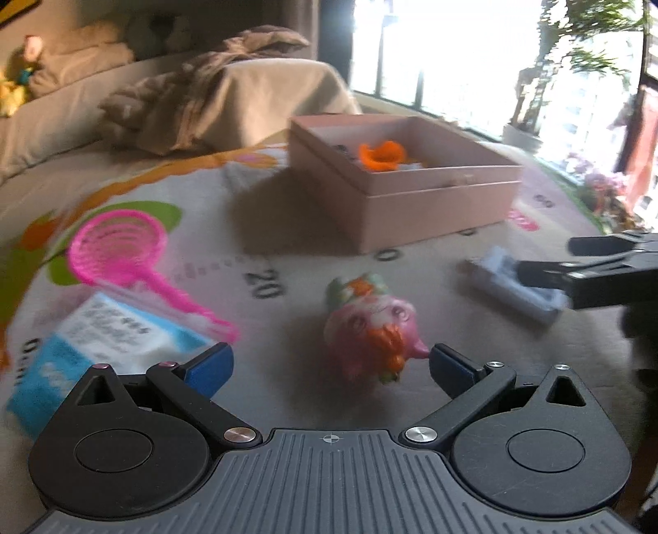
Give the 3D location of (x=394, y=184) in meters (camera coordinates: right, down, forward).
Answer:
(0.047, -0.063, 0.212)

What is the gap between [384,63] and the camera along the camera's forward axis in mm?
2790

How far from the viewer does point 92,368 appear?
0.076 m

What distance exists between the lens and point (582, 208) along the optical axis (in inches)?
13.27

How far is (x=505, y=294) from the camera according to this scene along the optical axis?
20.1cm

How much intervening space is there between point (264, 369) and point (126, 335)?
7.6 cm

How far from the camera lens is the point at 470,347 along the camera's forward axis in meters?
0.175

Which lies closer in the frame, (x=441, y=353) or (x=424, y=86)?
(x=441, y=353)

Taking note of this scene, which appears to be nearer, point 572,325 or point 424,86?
point 572,325

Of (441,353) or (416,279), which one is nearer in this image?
(441,353)

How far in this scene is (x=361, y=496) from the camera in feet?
0.142

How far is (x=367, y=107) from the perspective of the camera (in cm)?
304.7

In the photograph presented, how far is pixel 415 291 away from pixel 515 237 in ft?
0.521

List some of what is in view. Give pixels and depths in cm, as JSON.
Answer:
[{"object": "pink toy animal", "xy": [372, 323], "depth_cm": 13.2}, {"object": "blue-white packet", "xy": [95, 345], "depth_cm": 10.9}, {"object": "pink toy strainer", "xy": [123, 255], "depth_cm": 21.2}]

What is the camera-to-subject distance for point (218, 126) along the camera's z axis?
0.573 metres

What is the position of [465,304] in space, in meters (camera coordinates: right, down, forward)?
(0.097, 0.024, 0.204)

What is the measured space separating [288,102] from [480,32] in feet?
7.564

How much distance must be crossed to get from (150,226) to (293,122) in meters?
0.194
